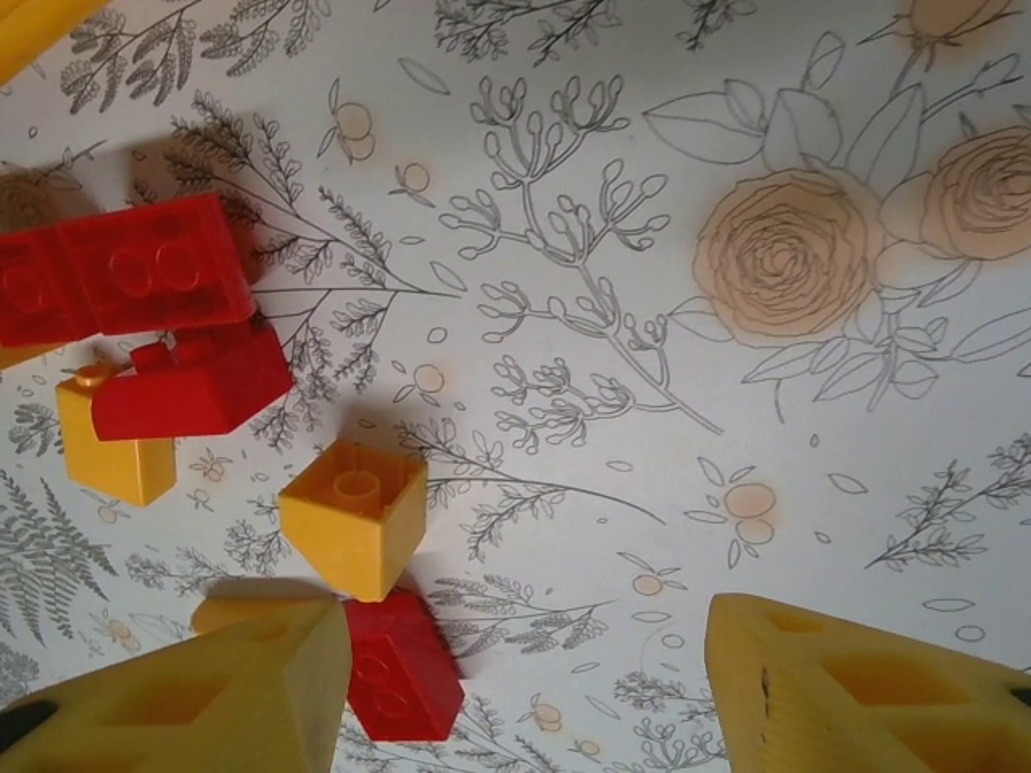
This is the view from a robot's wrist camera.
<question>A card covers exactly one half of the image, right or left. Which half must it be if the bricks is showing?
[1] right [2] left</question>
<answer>1</answer>
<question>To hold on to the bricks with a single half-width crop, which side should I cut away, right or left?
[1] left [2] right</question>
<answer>2</answer>
